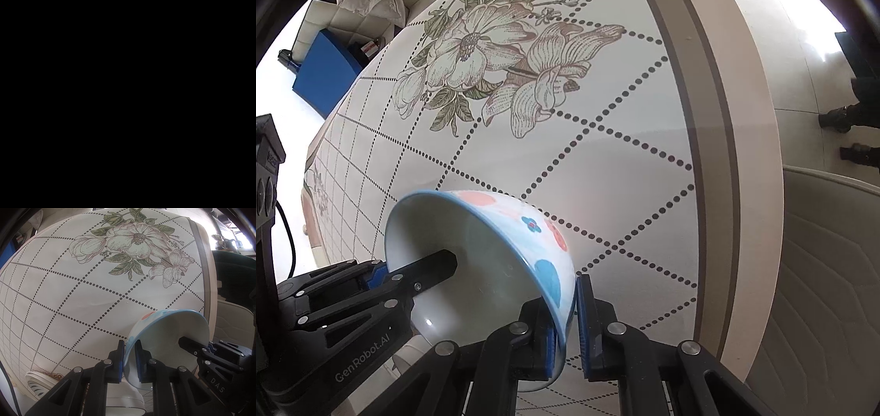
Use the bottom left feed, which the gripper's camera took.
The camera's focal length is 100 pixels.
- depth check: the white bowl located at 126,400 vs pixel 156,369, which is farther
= white bowl located at 126,400
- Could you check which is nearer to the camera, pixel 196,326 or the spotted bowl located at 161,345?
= pixel 196,326
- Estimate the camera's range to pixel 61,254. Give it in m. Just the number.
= 0.099
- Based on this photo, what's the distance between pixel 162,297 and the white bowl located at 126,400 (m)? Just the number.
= 0.171
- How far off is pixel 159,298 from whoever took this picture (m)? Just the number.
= 0.138
